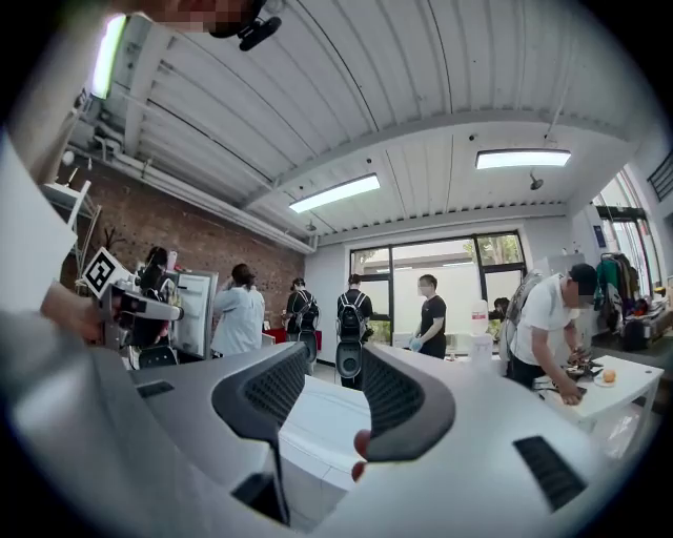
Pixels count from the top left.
Compare the depth of the point at [388, 130] and the point at [251, 204]. Which is farther? -> My answer is the point at [251, 204].
Depth check: which is nearer the camera, the point at [271, 294] or the point at [414, 133]? -> the point at [414, 133]
How far back from the lens is the point at [480, 257]? -> The camera is 2.39 metres from the point at [480, 257].
What's the range from the camera to the point at [462, 308]? -> Approximately 2.43 metres.
What is the depth value of the point at [453, 303]? -> I'd estimate 2.53 metres.
How much distance lies between the point at [388, 130] and the point at [453, 303], point to point? -> Around 2.90 metres.
Between the point at [414, 133] and the point at [480, 257], how far is it? -> About 2.59 metres.
